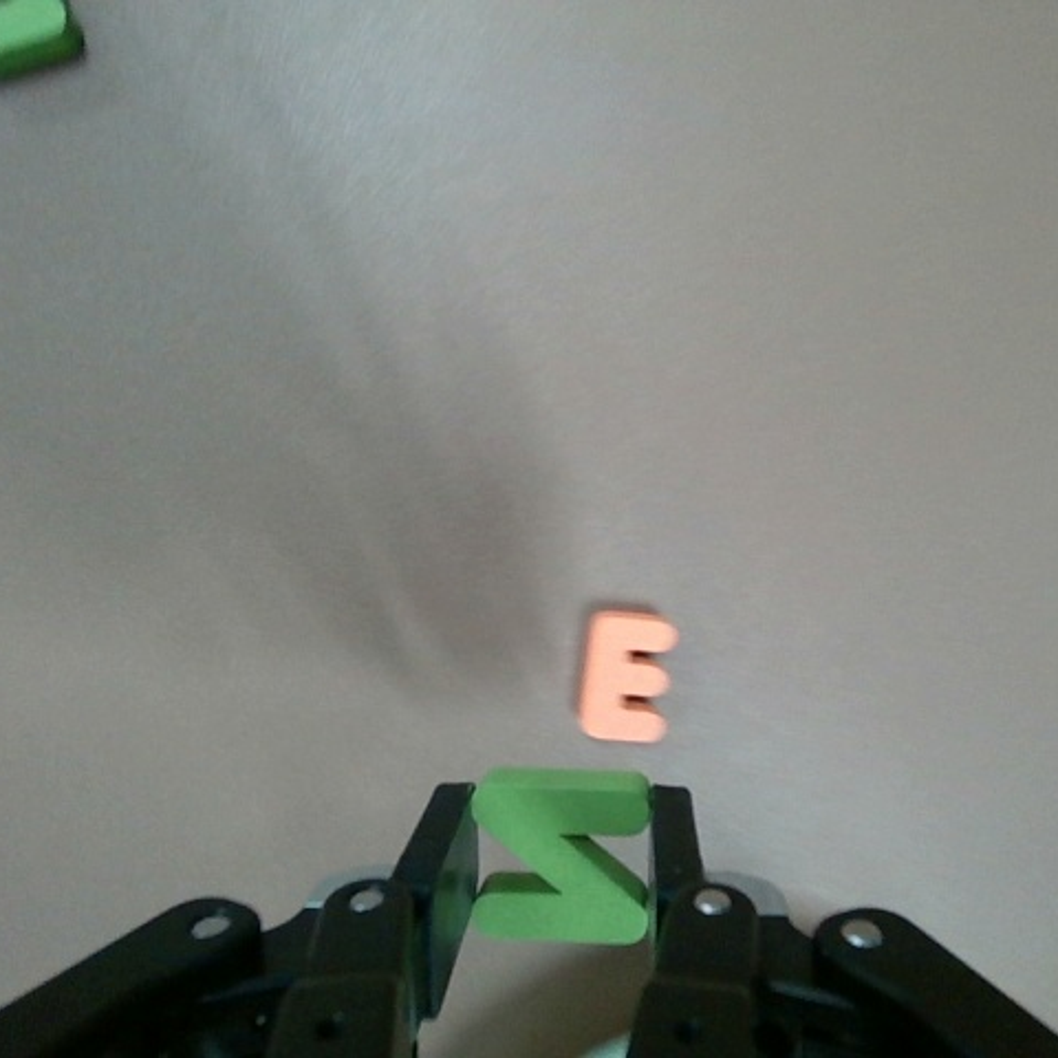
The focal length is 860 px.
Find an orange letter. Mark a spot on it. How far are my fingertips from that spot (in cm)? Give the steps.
Where the fingertips would meet: pixel (561, 861), depth ≈ 16.4 cm
Orange letter: pixel (616, 710), depth ≈ 21.4 cm
Forward = object depth - fingertip depth = 21.4 - 16.4 = 5.0 cm
Right of the fingertips ≈ 1.1 cm
Down from the fingertips ≈ -1.9 cm
Straight-line distance = sqrt(forward^2 + right^2 + down^2) = sqrt(5.0^2 + 1.1^2 + (-1.9)^2) = 5.5 cm
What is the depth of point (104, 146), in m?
0.185
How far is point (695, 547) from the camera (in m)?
0.220
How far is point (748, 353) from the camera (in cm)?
21.6
